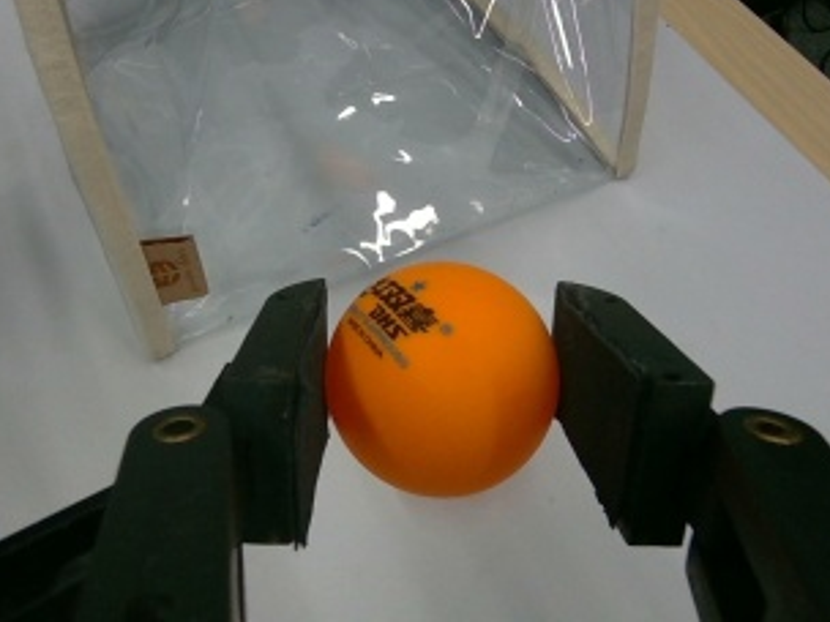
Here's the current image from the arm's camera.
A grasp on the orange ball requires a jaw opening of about 3.2 centimeters.
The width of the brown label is 1.7 centimeters.
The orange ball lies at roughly 7.0 centimeters from the camera.
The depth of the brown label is 20.7 centimeters.
